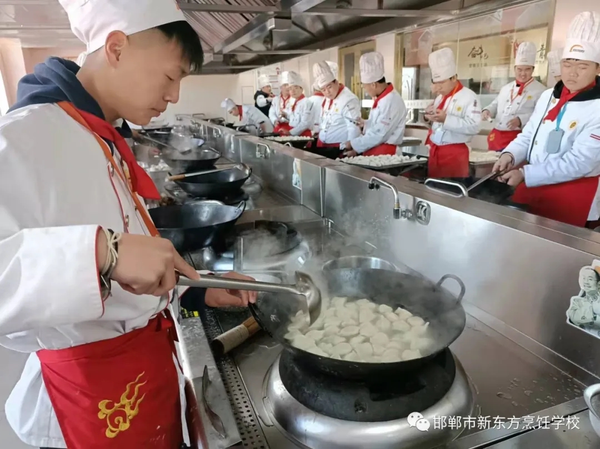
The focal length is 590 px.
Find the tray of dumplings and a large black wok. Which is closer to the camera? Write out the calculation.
Tray of dumplings: pixel (384, 161), depth ≈ 321.9 cm
Large black wok: pixel (379, 293), depth ≈ 129.9 cm
Comparison: 129.9 < 321.9
Closer: large black wok
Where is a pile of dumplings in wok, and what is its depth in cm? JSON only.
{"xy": [361, 332], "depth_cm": 116.7}
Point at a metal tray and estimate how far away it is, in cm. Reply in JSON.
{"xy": [391, 165], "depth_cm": 292.6}
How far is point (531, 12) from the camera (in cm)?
403.3
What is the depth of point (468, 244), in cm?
134.8
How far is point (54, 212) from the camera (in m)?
0.878
